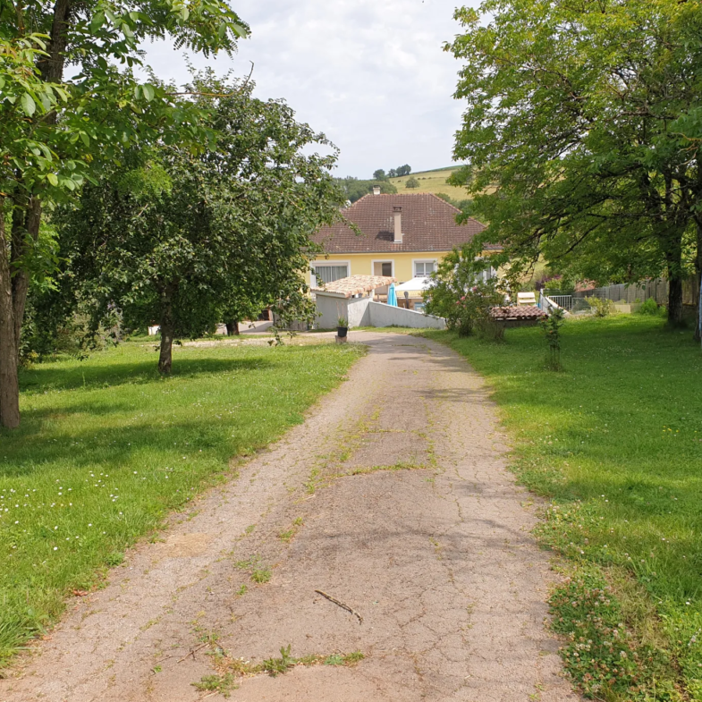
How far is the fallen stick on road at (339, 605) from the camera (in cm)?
396.7
